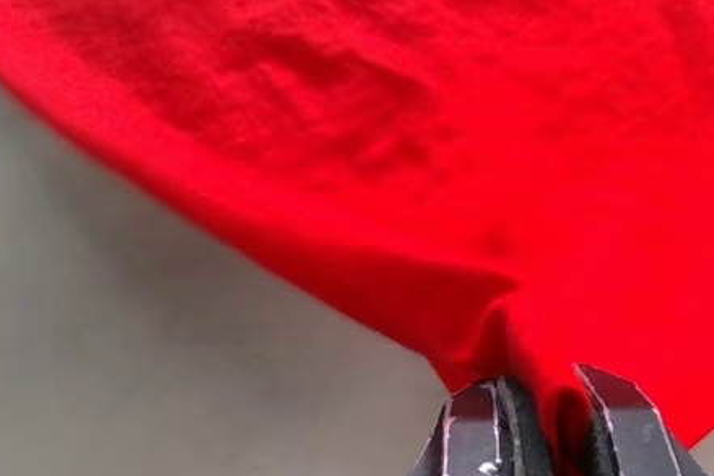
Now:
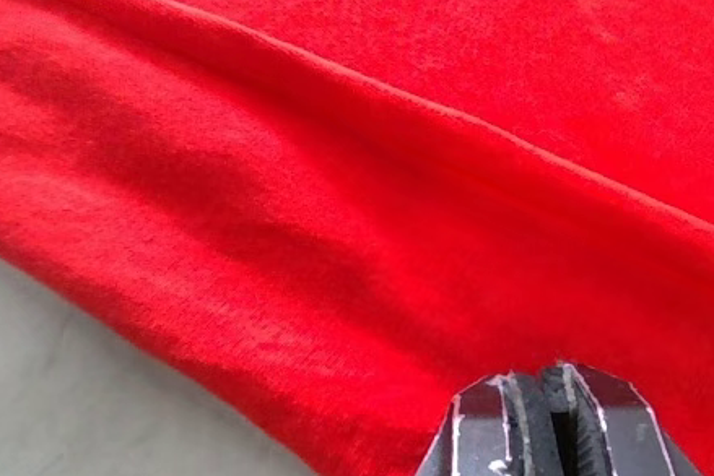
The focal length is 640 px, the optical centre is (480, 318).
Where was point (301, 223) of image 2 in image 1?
[382, 65]
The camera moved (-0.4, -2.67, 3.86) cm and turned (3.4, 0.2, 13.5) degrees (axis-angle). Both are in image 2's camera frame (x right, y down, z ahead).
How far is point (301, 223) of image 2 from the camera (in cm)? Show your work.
Match in image 1: (382, 65)
Lens distortion: small
With the camera's turn undone = (382, 65) rotated by (-3.4, -0.2, -13.5) degrees = (331, 137)
Parallax in y = 137 − 223 = -86 px
Pixels from centre = 137 − 318 = -181 px
Depth = (focal length × move down − pixels from centre × move ahead) ÷ parallax = (640 × (-2.67) − (-181) × 3.86) ÷ (-86) = (-1708.8 − (-698.66)) ÷ (-86) = -1010.14 ÷ (-86) = 11.7 cm
